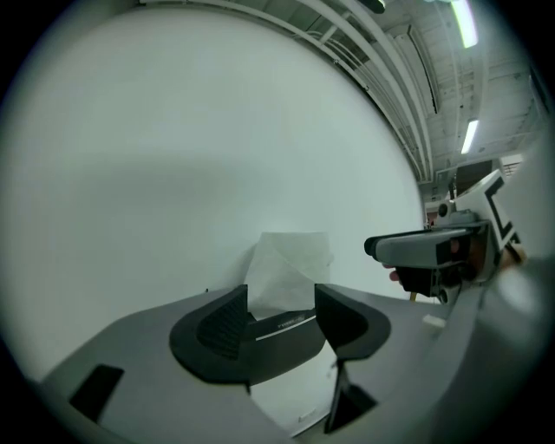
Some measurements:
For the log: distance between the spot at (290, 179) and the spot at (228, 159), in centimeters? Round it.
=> around 12 centimeters
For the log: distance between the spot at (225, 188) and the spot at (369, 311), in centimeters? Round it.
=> around 22 centimeters
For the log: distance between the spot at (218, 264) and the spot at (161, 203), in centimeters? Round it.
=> around 12 centimeters
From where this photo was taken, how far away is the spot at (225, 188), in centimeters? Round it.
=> around 20 centimeters
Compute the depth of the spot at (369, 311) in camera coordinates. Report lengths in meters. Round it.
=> around 0.04 meters
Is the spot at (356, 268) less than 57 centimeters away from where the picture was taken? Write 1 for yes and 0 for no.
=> 1
